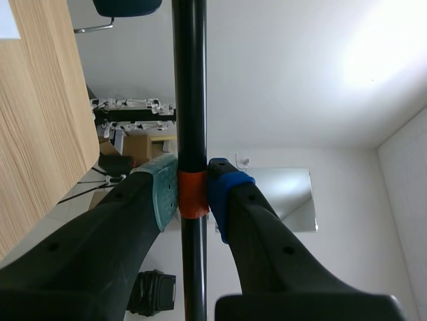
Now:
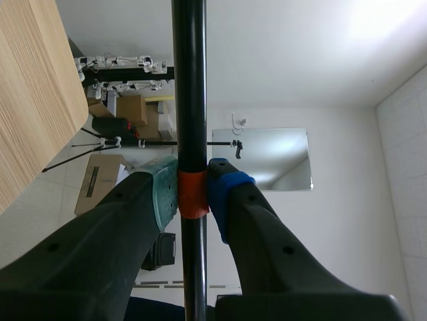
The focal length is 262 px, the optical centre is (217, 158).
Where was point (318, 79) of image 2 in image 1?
[319, 121]
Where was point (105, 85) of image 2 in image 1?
[113, 125]
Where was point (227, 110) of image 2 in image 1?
[230, 149]
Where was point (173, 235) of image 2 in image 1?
[173, 277]
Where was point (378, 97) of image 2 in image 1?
[378, 139]
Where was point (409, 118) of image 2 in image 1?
[411, 160]
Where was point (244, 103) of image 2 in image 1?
[247, 143]
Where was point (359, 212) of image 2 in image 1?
[367, 255]
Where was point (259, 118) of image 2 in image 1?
[262, 158]
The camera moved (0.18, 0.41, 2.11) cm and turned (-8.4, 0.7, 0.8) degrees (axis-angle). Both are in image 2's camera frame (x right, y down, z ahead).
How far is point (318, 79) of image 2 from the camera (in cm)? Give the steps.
In image 1: (319, 121)
Lens distortion: small
Without the rotation = (319, 121) rotated by (8.4, -0.7, -0.8) degrees = (318, 80)
Disparity in y = 80 - 79 = 1 px, too small to triangulate
Estimated depth: about 202.4 cm
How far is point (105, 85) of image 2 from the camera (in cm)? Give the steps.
In image 1: (113, 125)
Lens distortion: small
Without the rotation = (113, 125) rotated by (8.4, -0.7, -0.8) degrees = (105, 86)
Disparity in y = 86 - 85 = 1 px, too small to triangulate
Estimated depth: about 185.9 cm
